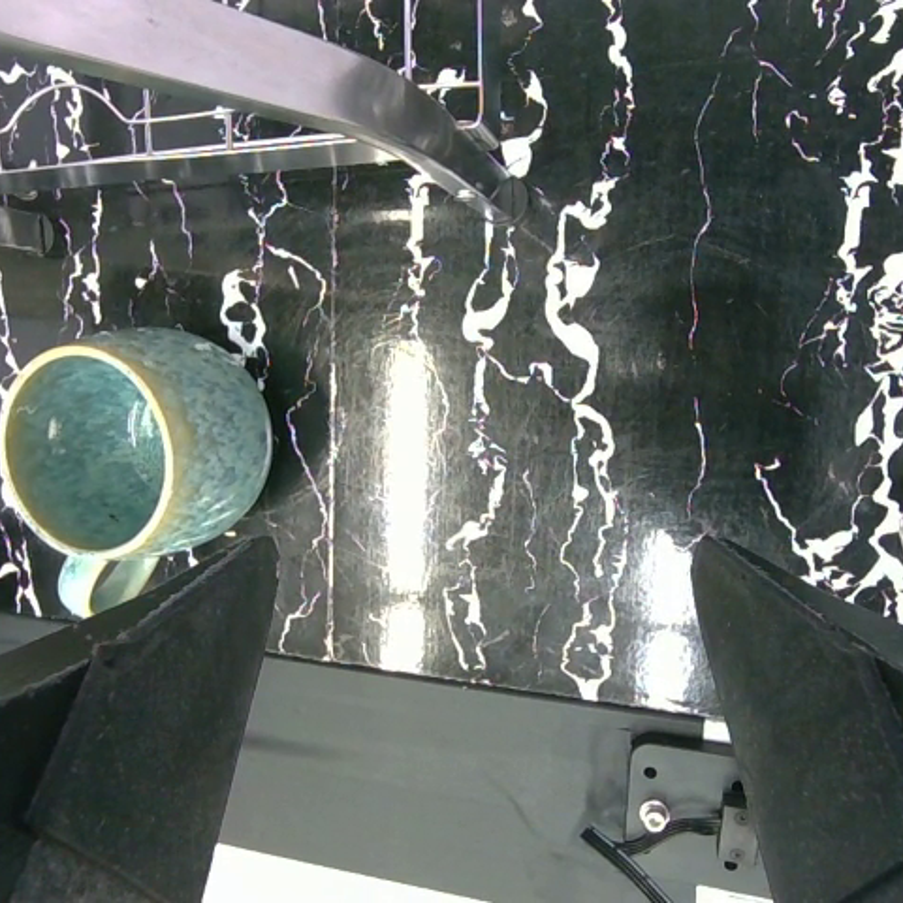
<question>Would a small pan to the right move the handle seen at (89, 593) closer to the edge of the picture?</question>
<answer>Yes</answer>
<question>Where would the handle land, bottom or top, once the image is given a quarter-turn clockwise?</question>
<answer>Top</answer>
<question>Does a band rising from the image's bottom edge touch the teal mug before it touches the handle?</question>
<answer>No</answer>
